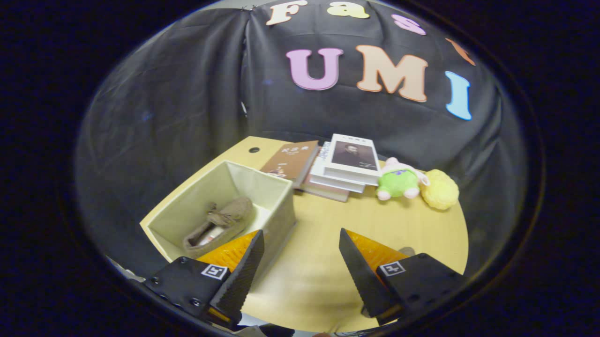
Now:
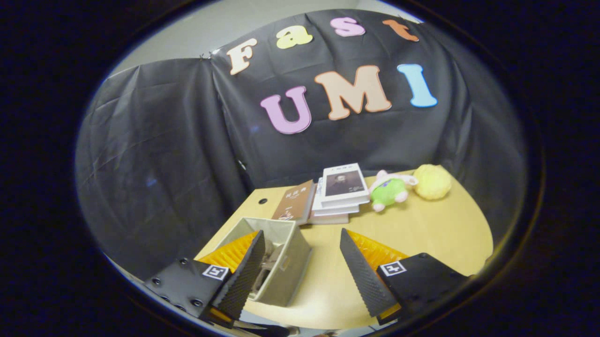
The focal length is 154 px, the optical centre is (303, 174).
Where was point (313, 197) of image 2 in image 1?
[314, 160]
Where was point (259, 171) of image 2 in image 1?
[260, 118]
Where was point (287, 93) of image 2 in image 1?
[320, 51]
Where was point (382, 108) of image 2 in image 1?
[416, 99]
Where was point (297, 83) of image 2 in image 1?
[336, 45]
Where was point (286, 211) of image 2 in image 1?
[278, 167]
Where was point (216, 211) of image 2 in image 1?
[200, 150]
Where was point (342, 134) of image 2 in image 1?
[364, 107]
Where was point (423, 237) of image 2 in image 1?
[416, 243]
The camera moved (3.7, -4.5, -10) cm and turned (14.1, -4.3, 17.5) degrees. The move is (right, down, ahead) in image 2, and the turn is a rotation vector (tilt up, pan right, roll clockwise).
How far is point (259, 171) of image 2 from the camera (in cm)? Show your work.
Match in image 1: (260, 118)
Lens distortion: too large to triangulate
Depth by eye ≈ 117.8 cm
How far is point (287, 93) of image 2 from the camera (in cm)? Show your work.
Match in image 1: (320, 51)
Lens distortion: too large to triangulate
Depth by eye ≈ 83.8 cm
